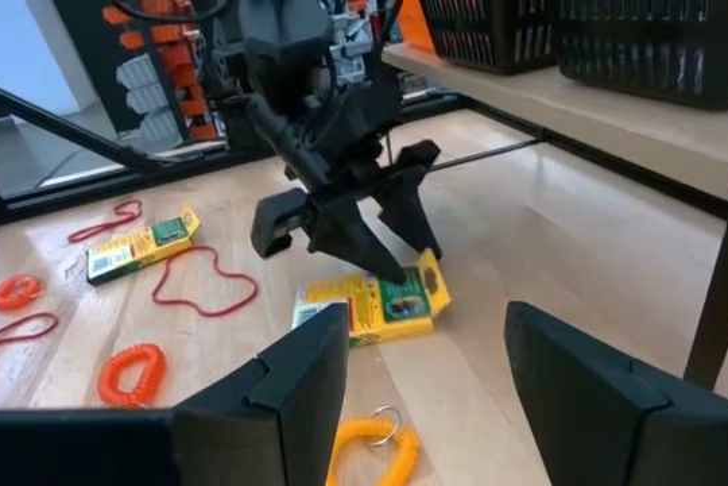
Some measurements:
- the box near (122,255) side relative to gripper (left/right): left
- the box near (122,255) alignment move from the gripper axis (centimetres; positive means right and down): -27.7, 10.8
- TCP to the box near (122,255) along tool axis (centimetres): 31.3
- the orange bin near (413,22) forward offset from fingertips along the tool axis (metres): 0.330
